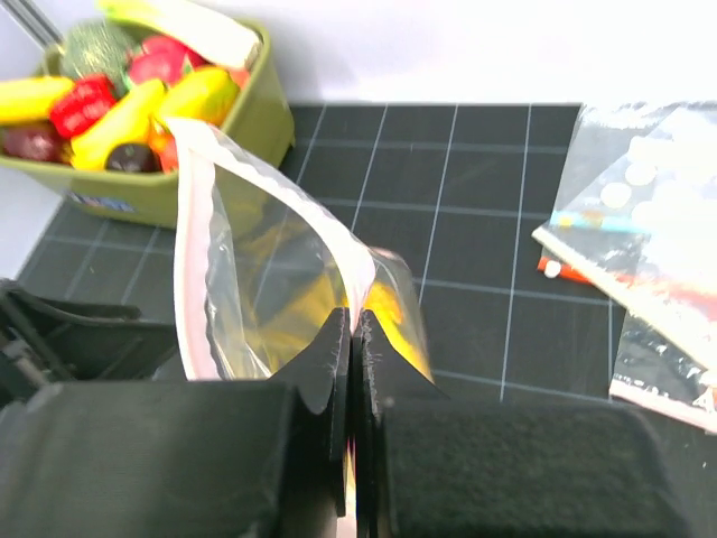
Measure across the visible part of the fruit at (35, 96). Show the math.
Actual size: about 5.6 cm
Opposite edges: (33, 77), (39, 118)
Size in pixels = sqrt((39 - 33)^2 + (118 - 77)^2) = 41 px
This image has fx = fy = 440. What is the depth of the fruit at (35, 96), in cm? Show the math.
Distance = focal length * actual size / size in pixels = 440 * 5.6 / 41 = 60.1 cm
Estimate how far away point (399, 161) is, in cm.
63.0
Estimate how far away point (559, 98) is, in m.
0.616
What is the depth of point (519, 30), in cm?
56.5
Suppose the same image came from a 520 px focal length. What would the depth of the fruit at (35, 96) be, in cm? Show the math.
Distance = focal length * actual size / size in pixels = 520 * 5.6 / 41 = 71.0 cm
